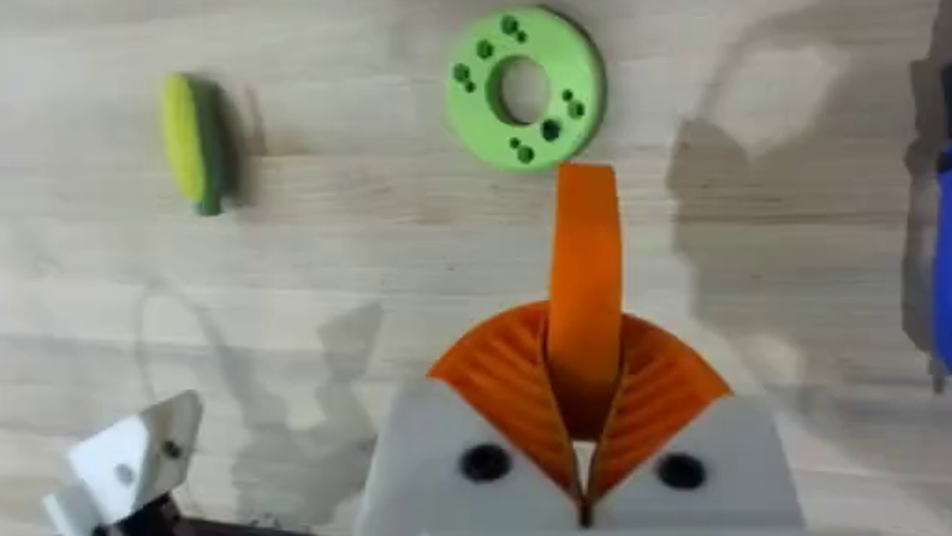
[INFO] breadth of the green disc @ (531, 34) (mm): 88
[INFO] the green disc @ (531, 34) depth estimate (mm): 362
